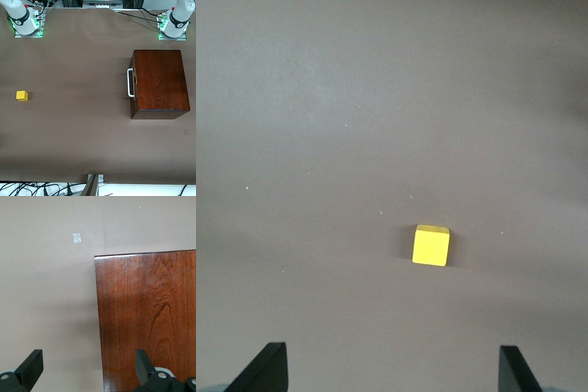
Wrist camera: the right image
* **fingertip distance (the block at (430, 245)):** 36.4 cm
